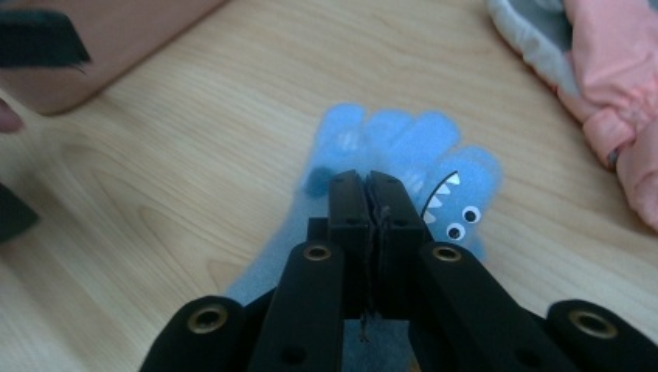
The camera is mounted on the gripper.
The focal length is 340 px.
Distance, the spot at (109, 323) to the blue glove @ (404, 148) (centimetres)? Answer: 17.1
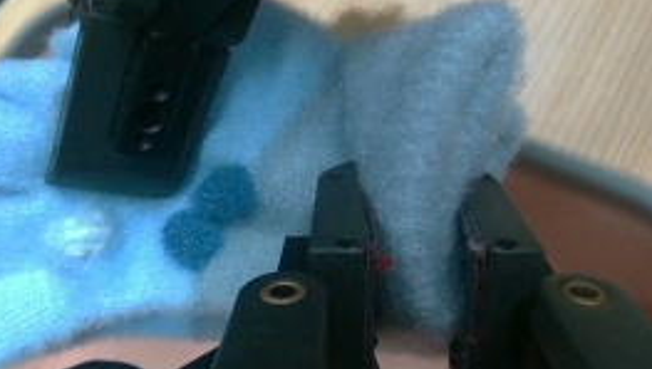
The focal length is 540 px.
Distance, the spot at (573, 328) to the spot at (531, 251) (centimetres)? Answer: 1.3
